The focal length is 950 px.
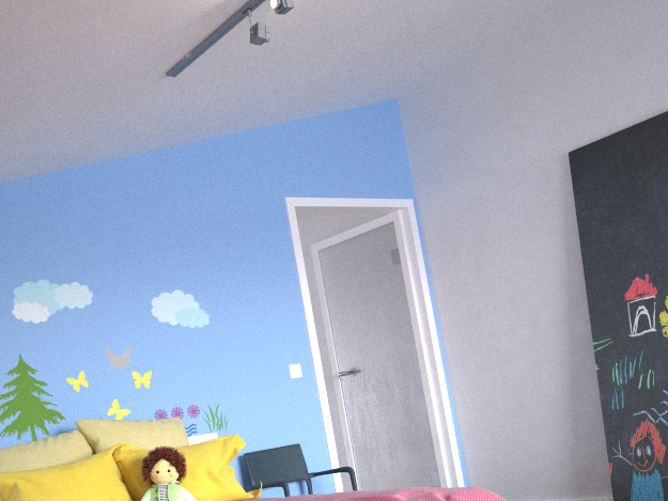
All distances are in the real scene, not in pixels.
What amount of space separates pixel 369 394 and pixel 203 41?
3485 mm

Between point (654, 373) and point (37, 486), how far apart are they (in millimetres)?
3032

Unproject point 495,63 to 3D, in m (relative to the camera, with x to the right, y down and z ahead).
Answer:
(0.97, -1.11, 5.83)

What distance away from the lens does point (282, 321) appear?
5.49m

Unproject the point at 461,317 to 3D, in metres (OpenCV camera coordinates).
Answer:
(0.82, 0.43, 6.07)

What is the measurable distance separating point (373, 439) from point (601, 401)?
6.51 feet

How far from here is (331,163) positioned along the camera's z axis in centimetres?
602

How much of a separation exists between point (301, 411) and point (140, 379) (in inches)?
40.1

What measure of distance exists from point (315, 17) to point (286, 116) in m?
1.81

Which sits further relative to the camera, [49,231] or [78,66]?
[49,231]

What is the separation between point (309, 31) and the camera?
4098 mm

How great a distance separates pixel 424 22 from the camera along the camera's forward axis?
185 inches

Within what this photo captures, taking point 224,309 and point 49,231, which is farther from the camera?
point 224,309

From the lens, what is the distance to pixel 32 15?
285cm

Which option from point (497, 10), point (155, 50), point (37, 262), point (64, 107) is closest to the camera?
point (155, 50)

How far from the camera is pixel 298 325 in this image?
555cm

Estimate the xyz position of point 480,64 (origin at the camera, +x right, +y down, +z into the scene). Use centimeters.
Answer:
(89, -112, 592)

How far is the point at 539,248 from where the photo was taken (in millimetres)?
5567

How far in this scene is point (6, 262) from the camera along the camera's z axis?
4.61 m

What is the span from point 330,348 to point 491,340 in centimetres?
142

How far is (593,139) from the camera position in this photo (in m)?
5.27

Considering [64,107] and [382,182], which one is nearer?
[64,107]

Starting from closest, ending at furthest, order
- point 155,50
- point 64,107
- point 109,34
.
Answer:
point 109,34, point 155,50, point 64,107
